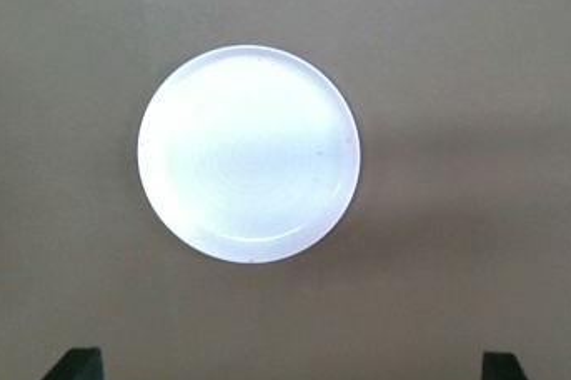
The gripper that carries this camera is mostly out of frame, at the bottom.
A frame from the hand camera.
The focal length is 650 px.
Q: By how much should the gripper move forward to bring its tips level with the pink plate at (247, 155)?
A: 39.0 cm.
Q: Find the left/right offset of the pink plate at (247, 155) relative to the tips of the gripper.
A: 6.7 cm to the left.
